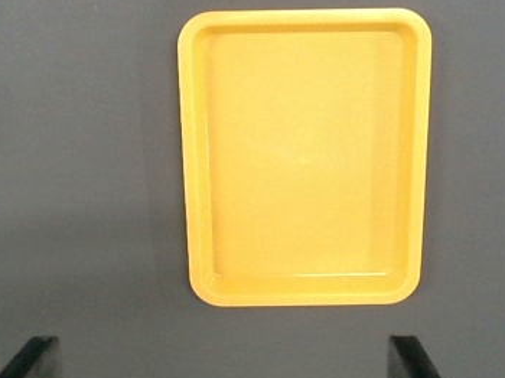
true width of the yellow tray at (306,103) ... 26.4 centimeters.
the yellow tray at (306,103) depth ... 62.3 centimeters.
